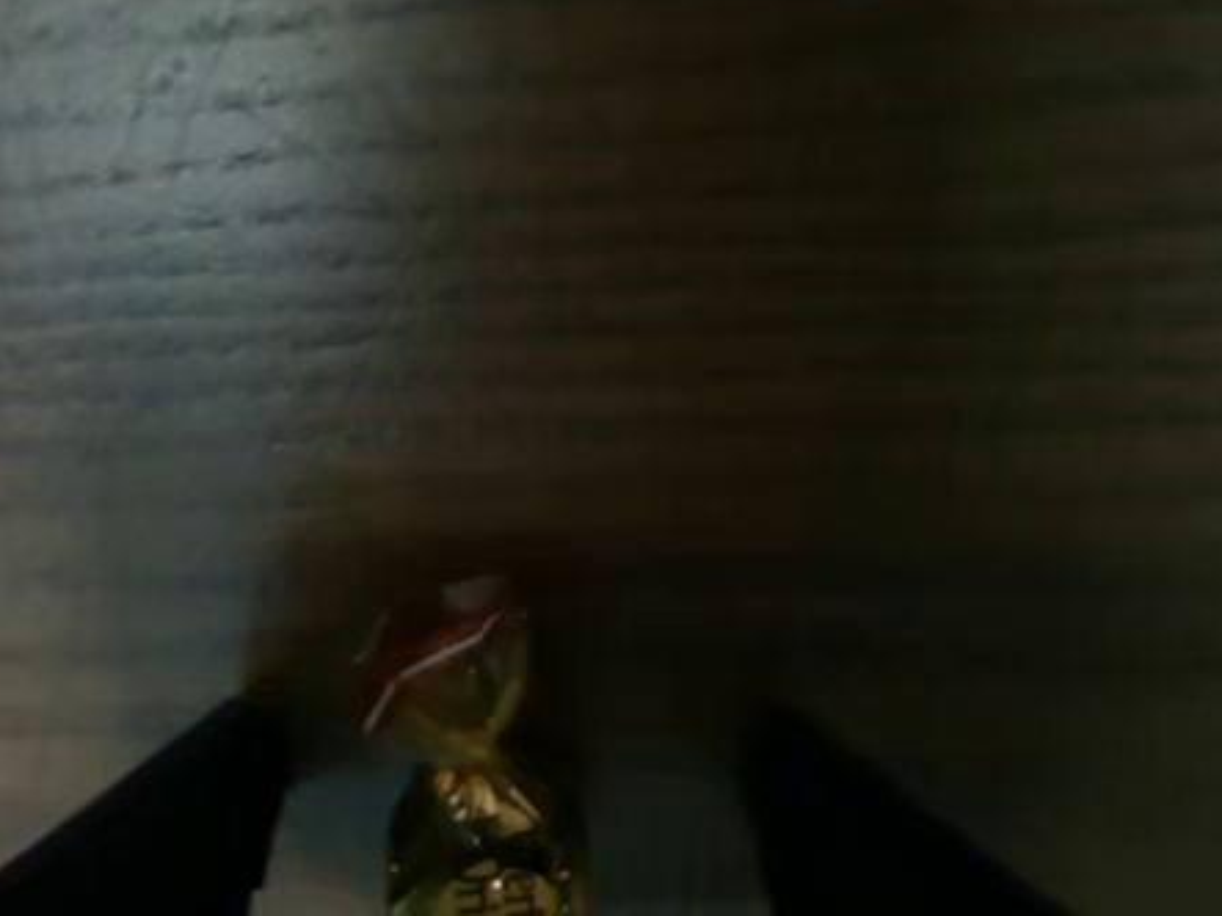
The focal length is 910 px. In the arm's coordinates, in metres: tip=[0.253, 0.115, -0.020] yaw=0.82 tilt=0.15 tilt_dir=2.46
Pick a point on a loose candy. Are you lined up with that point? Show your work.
Loose candy: at (464, 749)
Spot straight below the gripper: (524, 705)
Offset right in the image ≈ -0.006 m
Offset up in the image ≈ 0.007 m (measured in the arm's xy plane; from this camera angle, the point appears below the landing spot)
Image right, in the arm's axes = (cos(yaw), sin(yaw)) = (cos(0.82), sin(0.82)) = (0.682, 0.731)
Image up, in the arm's axes = (-sin(yaw), cos(yaw)) = (-0.731, 0.682)
Move = offset right × image right + offset up × image up = -0.006 × (0.682, 0.731) + 0.007 × (-0.731, 0.682) = (-0.009, 0.000) m
Target = tip + move = (0.253, 0.115) + (-0.009, 0.000) = (0.244, 0.115) m
Length of the move = √((-0.009)² + 0.000²) = 0.009 m
Lined up (within 0.02 m)? 0.009 < 0.02, so yes
